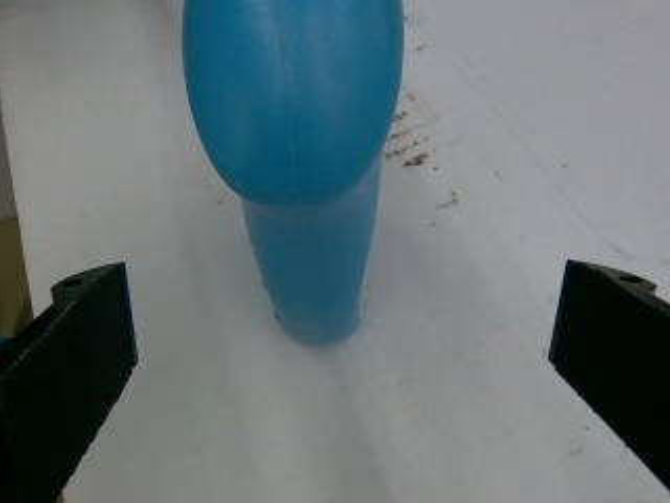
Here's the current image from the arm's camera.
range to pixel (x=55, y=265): 25cm
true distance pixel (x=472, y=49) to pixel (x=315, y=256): 24cm
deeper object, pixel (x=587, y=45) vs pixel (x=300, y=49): pixel (x=587, y=45)
